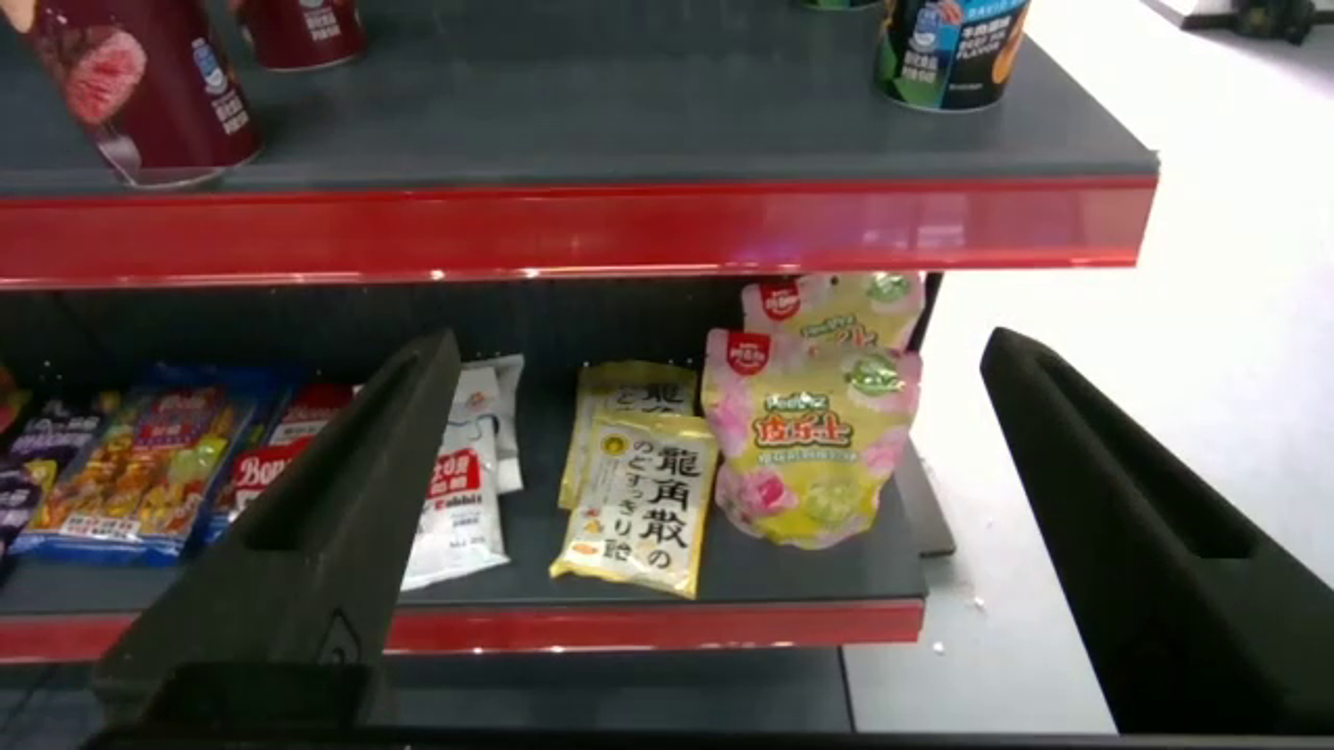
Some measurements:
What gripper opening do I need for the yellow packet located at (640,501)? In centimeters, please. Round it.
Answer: 12 cm.
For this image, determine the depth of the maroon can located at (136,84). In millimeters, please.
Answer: 277 mm.
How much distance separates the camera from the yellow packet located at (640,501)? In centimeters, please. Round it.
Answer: 65 cm.
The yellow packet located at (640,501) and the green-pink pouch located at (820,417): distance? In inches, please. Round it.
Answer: 8 in.
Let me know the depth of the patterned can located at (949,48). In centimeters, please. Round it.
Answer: 31 cm.
